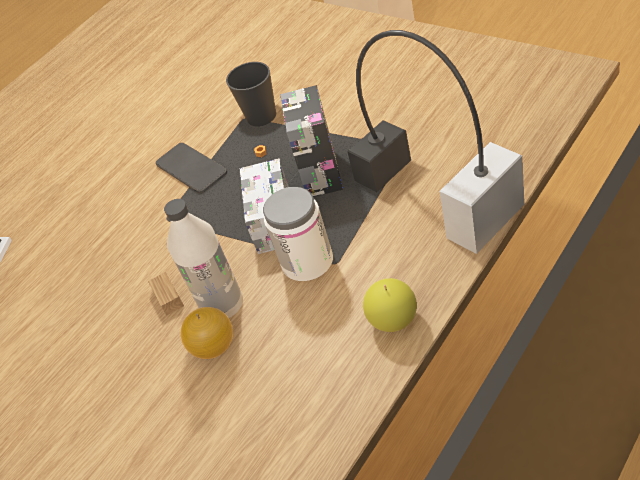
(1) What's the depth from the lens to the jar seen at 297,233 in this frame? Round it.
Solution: 4 ft
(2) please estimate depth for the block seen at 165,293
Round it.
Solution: 4 ft
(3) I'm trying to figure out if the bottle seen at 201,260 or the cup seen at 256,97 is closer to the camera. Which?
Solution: The bottle
